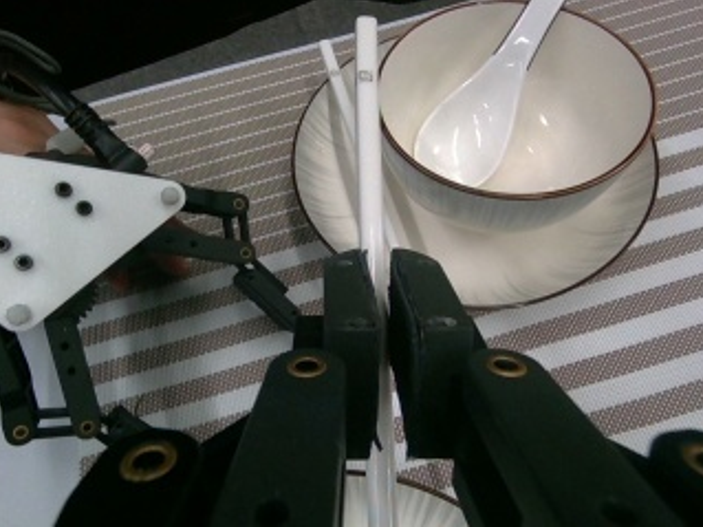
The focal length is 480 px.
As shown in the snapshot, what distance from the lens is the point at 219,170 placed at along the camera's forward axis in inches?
11.48

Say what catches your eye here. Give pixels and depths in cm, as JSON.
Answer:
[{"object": "spoon", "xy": [483, 102], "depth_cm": 24.0}, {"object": "plate", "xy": [534, 263], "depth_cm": 23.6}, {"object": "bowl", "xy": [521, 106], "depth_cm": 25.1}]

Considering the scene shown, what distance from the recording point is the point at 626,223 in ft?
0.73

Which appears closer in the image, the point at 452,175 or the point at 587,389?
the point at 587,389

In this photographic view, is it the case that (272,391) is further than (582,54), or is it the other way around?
(582,54)

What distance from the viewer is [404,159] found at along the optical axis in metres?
0.20

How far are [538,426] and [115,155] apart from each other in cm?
14.3

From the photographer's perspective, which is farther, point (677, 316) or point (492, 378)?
point (677, 316)

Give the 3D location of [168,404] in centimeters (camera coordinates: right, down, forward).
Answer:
(-8.9, 6.9, 23.1)

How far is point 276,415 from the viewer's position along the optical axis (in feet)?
0.20

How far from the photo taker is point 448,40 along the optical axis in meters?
0.24

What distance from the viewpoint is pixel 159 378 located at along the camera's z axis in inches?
9.36

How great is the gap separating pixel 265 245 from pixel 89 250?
0.14 m

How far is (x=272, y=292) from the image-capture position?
219 millimetres

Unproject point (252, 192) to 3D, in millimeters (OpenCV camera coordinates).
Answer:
(-59, -42, 282)

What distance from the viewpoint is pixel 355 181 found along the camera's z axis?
268 millimetres

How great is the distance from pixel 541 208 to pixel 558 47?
9.7cm
